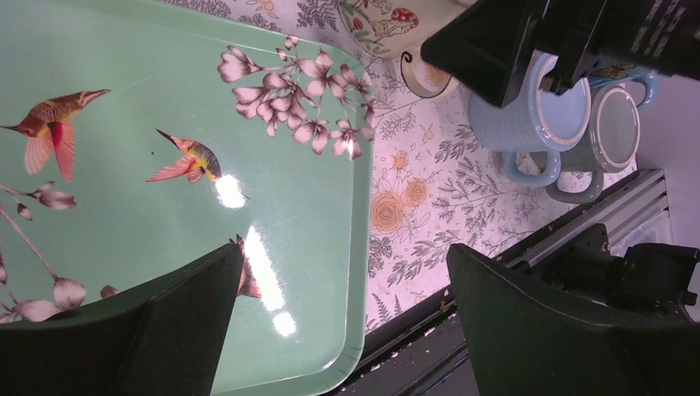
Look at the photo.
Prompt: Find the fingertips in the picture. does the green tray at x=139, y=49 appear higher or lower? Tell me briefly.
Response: In the picture, the green tray at x=139, y=49 appears higher than the fingertips.

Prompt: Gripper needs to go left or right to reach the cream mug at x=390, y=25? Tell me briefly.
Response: Right for the cream mug at x=390, y=25.

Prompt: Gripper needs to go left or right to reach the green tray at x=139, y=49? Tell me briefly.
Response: Left for the green tray at x=139, y=49.

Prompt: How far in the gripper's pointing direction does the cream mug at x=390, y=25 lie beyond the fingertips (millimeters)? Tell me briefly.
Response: About 240 mm.

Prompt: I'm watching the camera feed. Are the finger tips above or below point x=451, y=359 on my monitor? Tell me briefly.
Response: In the shot, the finger tips are above point x=451, y=359.

